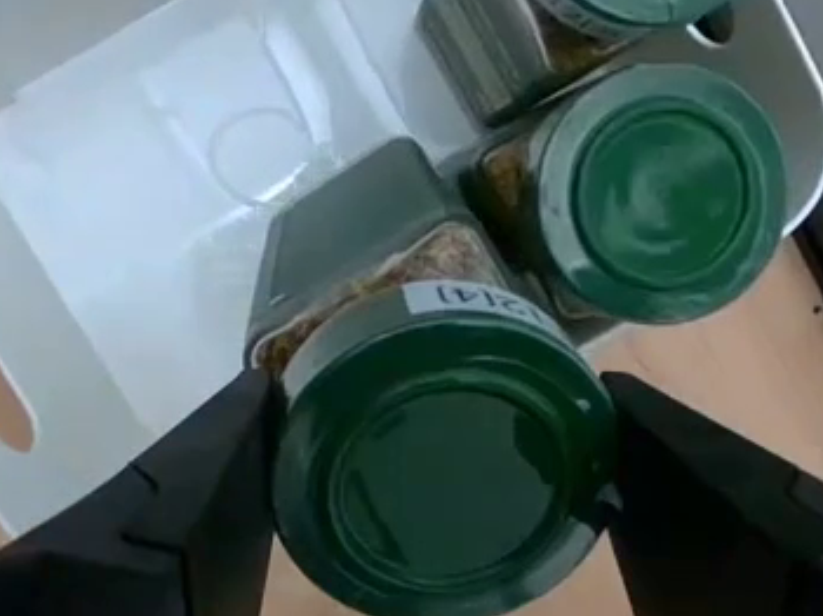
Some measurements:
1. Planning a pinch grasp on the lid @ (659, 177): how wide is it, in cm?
Roughly 4 centimetres.
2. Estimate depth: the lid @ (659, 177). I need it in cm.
It's about 13 centimetres away.
